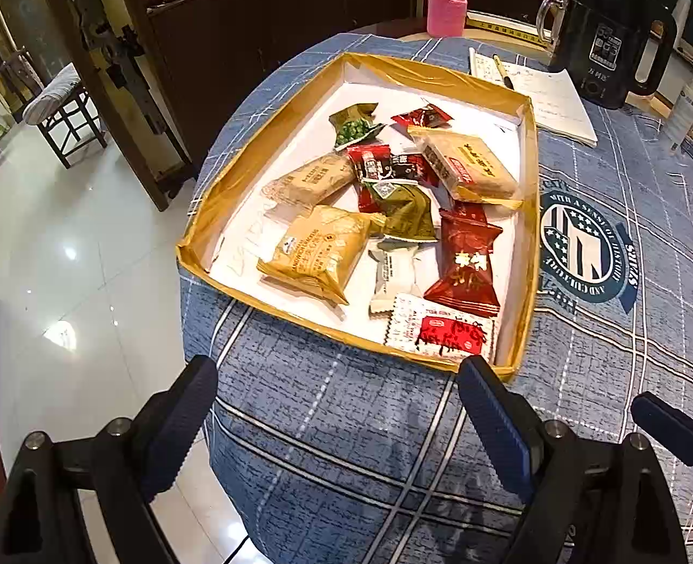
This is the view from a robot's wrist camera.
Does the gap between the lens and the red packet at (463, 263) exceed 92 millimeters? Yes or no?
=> Yes
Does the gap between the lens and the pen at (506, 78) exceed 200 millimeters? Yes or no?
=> Yes
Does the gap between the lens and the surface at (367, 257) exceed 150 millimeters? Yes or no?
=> Yes
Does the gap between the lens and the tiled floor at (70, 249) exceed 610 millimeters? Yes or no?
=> Yes
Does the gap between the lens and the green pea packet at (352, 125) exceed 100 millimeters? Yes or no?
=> Yes
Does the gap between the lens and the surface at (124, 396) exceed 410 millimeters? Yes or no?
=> Yes
